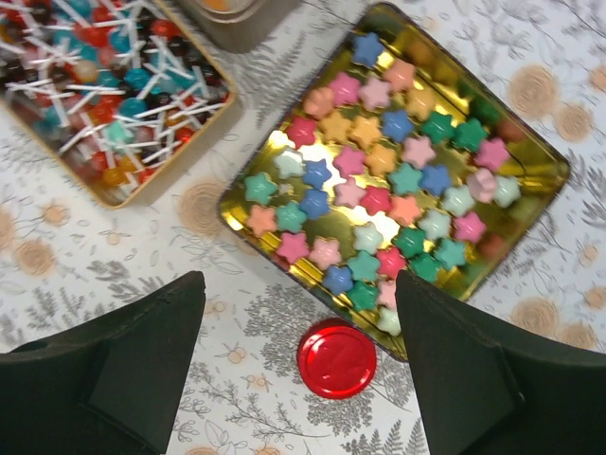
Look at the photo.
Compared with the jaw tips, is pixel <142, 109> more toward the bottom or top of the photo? top
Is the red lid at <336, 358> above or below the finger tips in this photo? below
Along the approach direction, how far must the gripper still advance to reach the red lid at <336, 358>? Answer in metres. approx. 0.030 metres
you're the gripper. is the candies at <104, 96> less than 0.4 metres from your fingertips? yes
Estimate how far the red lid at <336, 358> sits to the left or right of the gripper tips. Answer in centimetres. right by 2.7 centimetres
